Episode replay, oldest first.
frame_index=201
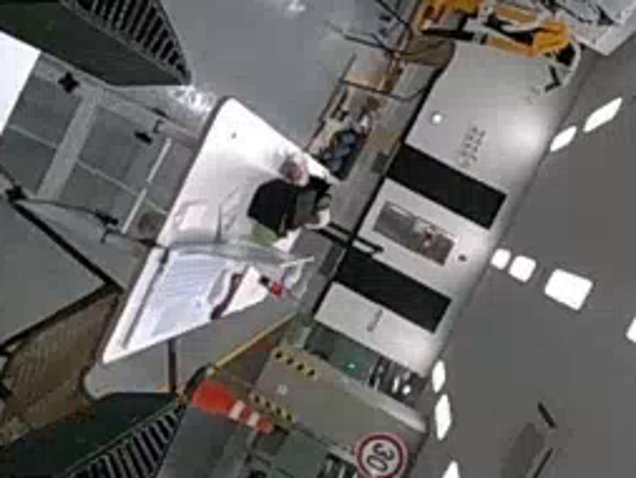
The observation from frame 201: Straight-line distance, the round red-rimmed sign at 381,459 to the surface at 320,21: 3.81m.
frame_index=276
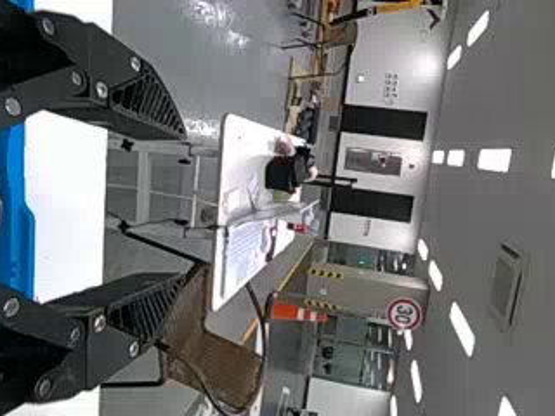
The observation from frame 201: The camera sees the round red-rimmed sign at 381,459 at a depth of 5.02m.
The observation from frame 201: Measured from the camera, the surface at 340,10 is 3.75m away.
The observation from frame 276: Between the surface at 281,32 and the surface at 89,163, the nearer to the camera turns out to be the surface at 89,163.
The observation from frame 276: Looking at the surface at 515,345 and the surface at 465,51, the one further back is the surface at 465,51.
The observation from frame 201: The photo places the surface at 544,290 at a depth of 5.57m.
